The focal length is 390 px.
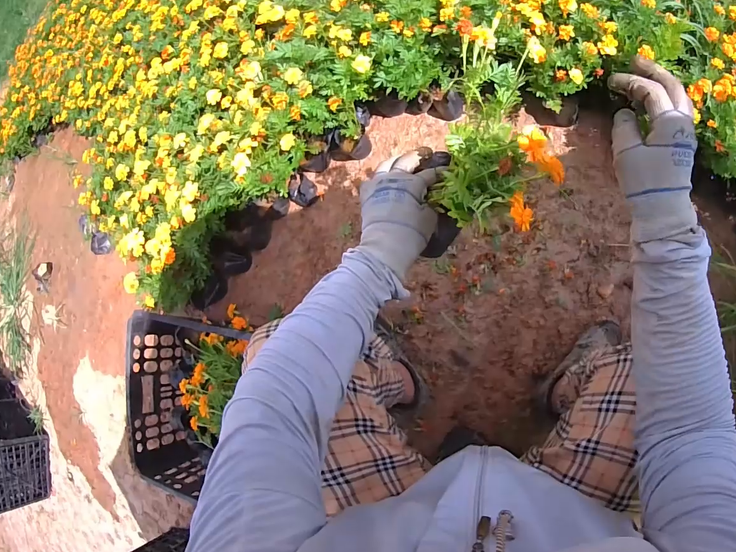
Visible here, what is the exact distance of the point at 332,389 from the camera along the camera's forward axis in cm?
34.9

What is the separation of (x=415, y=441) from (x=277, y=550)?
2.246 ft

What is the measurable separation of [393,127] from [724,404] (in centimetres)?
87.2

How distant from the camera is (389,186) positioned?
0.405 m

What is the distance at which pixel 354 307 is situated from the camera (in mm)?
370

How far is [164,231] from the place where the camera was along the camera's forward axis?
2.373 ft

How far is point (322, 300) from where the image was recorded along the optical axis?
1.201 feet

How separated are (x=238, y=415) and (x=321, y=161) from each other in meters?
0.724

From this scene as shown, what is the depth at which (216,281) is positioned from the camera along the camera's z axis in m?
0.927

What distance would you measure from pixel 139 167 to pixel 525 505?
3.131ft

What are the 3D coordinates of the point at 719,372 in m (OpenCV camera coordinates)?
(0.287, 0.090, 0.223)

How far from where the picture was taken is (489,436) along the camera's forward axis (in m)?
0.766

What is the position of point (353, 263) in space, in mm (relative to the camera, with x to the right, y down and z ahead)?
(-14, -12, 385)

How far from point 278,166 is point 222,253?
0.289 meters

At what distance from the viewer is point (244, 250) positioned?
940 mm

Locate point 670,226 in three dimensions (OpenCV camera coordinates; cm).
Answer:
(21.8, -3.5, 22.2)

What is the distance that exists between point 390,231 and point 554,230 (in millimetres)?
557

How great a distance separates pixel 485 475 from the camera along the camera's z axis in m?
0.300
